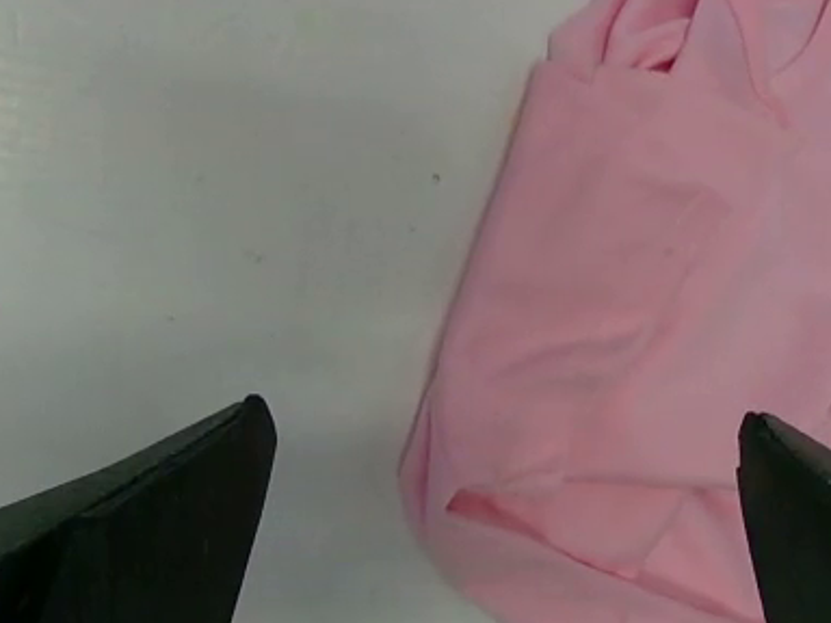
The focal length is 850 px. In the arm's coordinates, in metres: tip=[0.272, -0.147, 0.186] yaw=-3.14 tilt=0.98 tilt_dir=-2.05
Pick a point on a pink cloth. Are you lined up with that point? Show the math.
Pink cloth: at (752, 163)
Spot straight below the gripper: (236, 350)
Gap right in the image ≈ 0.212 m
Gap up in the image ≈ 0.079 m
Image right, in the arm's axes = (cos(yaw), sin(yaw)) = (cos(-3.14), sin(-3.14)) = (-1.000, -0.002)
Image up, in the arm's axes = (-sin(yaw), cos(yaw)) = (0.002, -1.000)
Move = gap right × image right + gap up × image up = 0.212 × (-1.000, -0.002) + 0.079 × (0.002, -1.000) = (-0.212, -0.079) m
New position = tip + move = (0.272, -0.147) + (-0.212, -0.079) = (0.060, -0.226) m
Length of the move = √((-0.212)² + (-0.079)²) = 0.226 m
Lined up (within 0.02 m)? 0.226 ≥ 0.02, so no
